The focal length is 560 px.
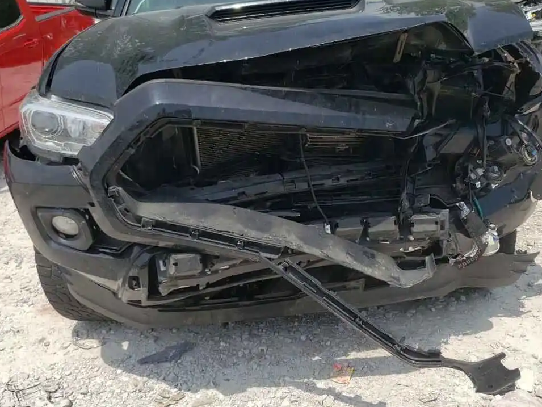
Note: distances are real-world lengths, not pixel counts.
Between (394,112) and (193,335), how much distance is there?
1467mm

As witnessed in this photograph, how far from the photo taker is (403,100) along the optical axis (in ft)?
6.83

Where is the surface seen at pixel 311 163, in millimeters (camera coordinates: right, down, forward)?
(168, -166, 2340)

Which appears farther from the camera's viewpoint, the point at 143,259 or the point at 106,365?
the point at 106,365

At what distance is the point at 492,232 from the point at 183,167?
1.31 meters

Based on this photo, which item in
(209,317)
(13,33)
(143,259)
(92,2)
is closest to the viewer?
(143,259)

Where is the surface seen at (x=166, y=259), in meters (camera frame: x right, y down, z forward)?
(-0.38, 0.21, 2.06)

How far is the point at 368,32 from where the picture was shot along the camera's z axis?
190cm

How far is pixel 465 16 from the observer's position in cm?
207

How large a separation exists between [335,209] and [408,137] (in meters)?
0.41

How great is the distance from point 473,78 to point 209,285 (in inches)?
53.9

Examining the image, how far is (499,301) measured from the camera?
9.53 ft

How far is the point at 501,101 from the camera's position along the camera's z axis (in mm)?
2367

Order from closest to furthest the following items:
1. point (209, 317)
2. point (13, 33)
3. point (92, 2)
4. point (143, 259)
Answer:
point (143, 259)
point (209, 317)
point (92, 2)
point (13, 33)

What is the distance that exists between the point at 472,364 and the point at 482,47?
116 centimetres

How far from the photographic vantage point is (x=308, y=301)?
241cm

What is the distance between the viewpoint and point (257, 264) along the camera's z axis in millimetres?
2090

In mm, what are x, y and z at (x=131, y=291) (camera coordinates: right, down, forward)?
(-529, 334, 2138)

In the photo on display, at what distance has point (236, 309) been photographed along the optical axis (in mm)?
2411

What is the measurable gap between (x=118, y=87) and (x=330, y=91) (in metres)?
0.74

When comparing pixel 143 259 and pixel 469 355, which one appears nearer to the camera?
pixel 143 259

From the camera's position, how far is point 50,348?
271 cm

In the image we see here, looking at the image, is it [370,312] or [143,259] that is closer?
[143,259]
